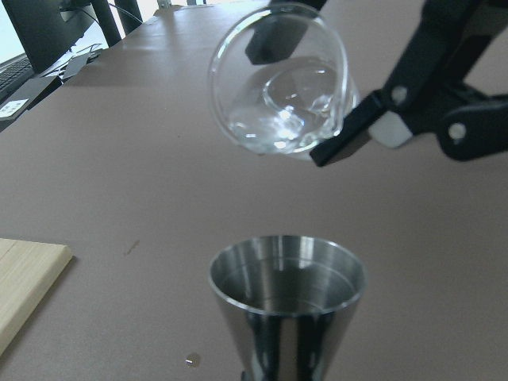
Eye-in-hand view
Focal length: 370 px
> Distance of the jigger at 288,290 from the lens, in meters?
0.136 meters
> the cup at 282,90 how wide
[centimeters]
5.6 centimeters
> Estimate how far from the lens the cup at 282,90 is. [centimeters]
13.9 centimeters
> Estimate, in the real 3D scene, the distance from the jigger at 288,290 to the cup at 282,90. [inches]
2.9 inches
